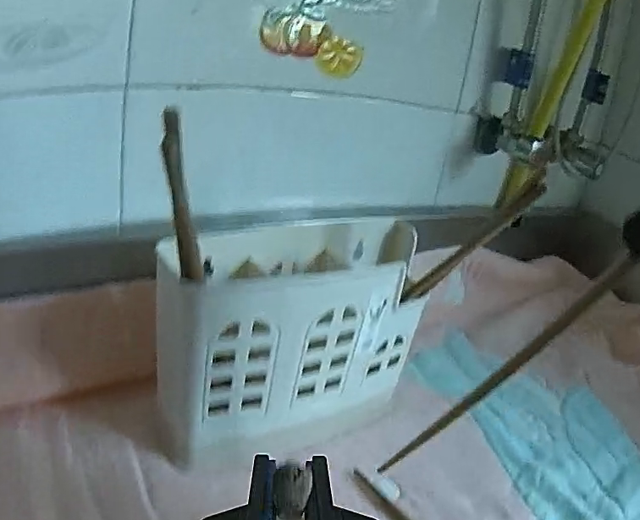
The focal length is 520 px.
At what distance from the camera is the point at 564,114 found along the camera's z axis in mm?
579

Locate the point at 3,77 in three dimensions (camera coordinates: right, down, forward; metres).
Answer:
(-0.205, -0.131, 0.288)

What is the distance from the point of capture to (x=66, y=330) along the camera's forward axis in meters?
0.340

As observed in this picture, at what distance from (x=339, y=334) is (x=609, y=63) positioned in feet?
1.969

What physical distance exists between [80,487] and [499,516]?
0.288 metres

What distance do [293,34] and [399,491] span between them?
0.353 m

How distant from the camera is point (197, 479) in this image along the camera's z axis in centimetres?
31.2

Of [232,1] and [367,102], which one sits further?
[367,102]

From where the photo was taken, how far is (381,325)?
1.158ft

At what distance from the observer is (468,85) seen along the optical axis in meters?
0.510

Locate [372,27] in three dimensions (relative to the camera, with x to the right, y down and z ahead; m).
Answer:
(0.047, -0.204, 0.423)

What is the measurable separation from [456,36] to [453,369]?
0.328 metres

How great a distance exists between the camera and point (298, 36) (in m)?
0.393

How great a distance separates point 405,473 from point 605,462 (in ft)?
0.660

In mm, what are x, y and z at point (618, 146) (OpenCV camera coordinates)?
(434, -180, 665)

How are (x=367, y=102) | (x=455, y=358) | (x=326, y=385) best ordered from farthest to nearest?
(x=455, y=358), (x=367, y=102), (x=326, y=385)

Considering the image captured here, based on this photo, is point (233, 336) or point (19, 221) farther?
point (19, 221)

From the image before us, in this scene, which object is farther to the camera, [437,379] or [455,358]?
[455,358]

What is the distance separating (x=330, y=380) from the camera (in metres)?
0.346

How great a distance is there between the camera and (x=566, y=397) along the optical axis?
18.67 inches

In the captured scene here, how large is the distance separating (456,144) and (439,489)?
355mm

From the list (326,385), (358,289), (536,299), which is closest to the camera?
(358,289)

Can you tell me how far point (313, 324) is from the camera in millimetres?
312
